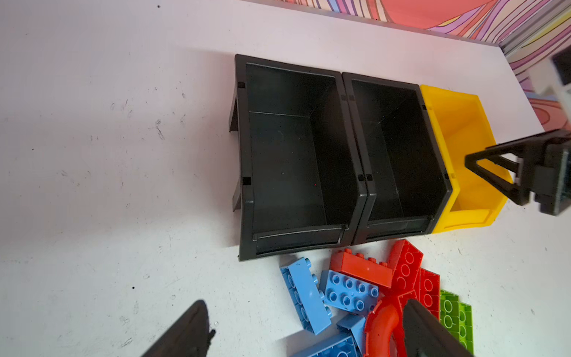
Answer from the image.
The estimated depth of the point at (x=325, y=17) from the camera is four hundred twenty-nine millimetres.
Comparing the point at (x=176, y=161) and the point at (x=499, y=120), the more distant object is the point at (x=499, y=120).
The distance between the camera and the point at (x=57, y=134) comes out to two hundred fifty-five millimetres.
